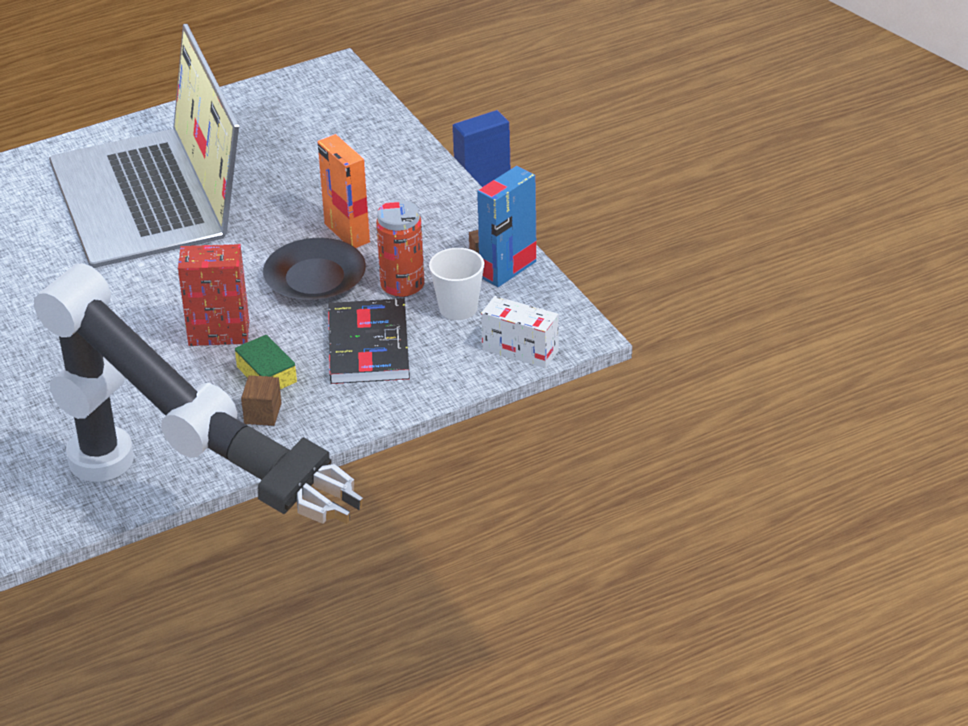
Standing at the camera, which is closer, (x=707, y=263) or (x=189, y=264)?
(x=189, y=264)

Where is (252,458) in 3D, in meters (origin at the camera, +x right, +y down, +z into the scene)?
(-0.323, 0.134, 3.210)

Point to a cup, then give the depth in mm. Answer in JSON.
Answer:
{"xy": [456, 281], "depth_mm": 3645}

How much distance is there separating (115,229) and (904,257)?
2.16m

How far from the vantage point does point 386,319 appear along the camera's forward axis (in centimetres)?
368.6

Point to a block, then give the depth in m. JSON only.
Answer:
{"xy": [261, 400], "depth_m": 3.489}

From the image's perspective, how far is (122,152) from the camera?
4086 mm

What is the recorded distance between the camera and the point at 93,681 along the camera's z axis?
4.39 meters

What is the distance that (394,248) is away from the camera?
12.116 feet

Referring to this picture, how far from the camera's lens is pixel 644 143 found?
18.859 feet

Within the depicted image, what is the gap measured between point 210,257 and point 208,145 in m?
0.39

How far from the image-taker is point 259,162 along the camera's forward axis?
4.08m

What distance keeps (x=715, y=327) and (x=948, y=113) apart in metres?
1.07

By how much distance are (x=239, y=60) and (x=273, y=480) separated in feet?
10.14

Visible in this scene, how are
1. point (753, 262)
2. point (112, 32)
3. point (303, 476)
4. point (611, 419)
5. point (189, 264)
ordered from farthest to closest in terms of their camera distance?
point (112, 32), point (753, 262), point (611, 419), point (189, 264), point (303, 476)

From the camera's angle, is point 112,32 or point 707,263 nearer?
point 707,263

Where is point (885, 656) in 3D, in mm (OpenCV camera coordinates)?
(767, 560, 4386)

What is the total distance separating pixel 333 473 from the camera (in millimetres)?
3220

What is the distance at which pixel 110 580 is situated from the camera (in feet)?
15.09
